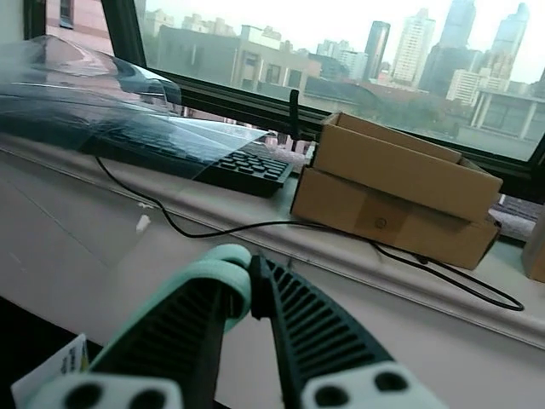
In camera coordinates, the surface at (530, 43) has a depth of 536 millimeters.
In camera coordinates, the surface at (29, 16) has a depth of 564 millimeters.
In camera coordinates, the surface at (508, 43) has a depth of 541 millimeters.
In camera coordinates, the surface at (496, 31) has a depth of 540 millimeters.
In camera coordinates, the surface at (141, 394) has a depth of 72 millimeters.
In camera coordinates, the surface at (399, 328) has a depth of 351 millimeters.
The camera is separated from the surface at (496, 36) by 542 millimeters.
